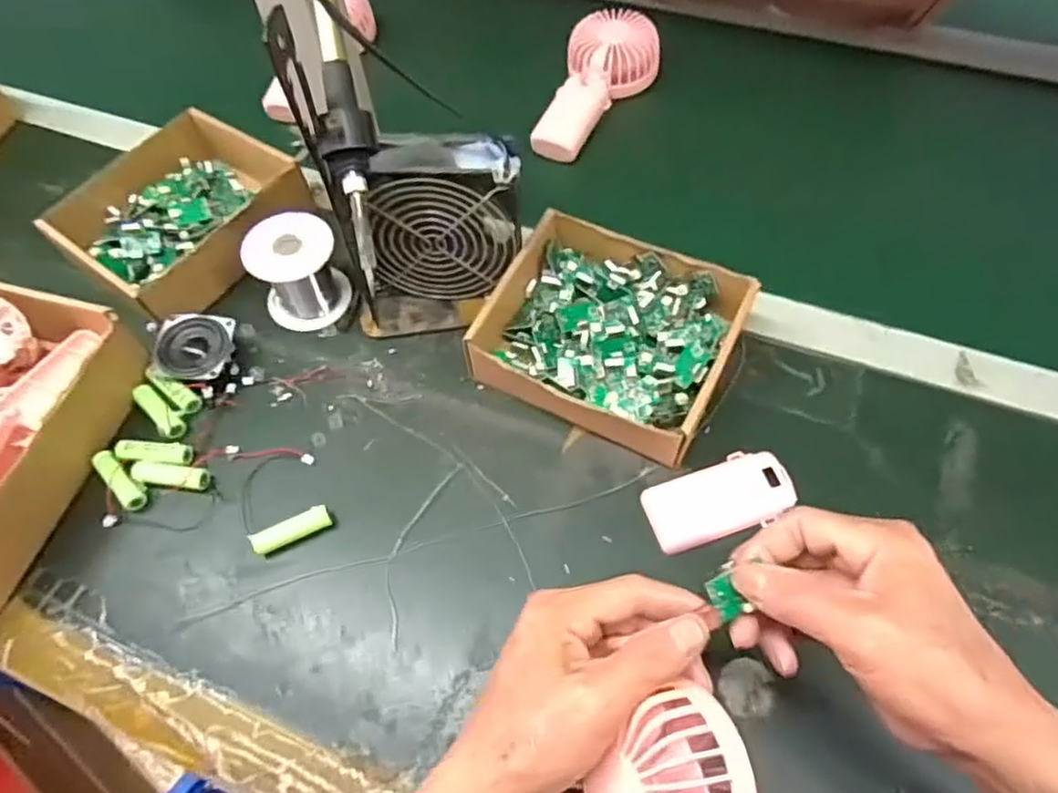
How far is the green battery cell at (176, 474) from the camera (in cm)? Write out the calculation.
Opposite edges: (129, 470), (211, 481)
True span ≈ 5.7 cm
Span in the image = √((211 - 129)² + (481 - 470)²) = 83 px
Focal length ≈ 670 px
Depth = focal length × true span / span in the image = 670 × 5.7 / 83 = 46.0 cm
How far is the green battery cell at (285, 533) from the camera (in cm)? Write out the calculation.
Opposite edges: (252, 548), (330, 512)
True span ≈ 5.7 cm
Span in the image = √((330 - 252)² + (548 - 512)²) = 86 px
Depth = focal length × true span / span in the image = 670 × 5.7 / 86 = 44.4 cm
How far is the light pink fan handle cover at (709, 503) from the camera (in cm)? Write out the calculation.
Opposite edges: (651, 527), (788, 473)
True span ≈ 9.7 cm
Span in the image = √((788 - 651)² + (527 - 473)²) = 147 px
Depth = focal length × true span / span in the image = 670 × 9.7 / 147 = 44.2 cm
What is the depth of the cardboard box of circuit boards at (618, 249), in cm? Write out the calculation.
Opposite edges: (498, 282), (720, 380)
True span ≈ 17.5 cm
Span in the image = √((720 - 498)² + (380 - 282)²) = 243 px
Depth = focal length × true span / span in the image = 670 × 17.5 / 243 = 48.3 cm
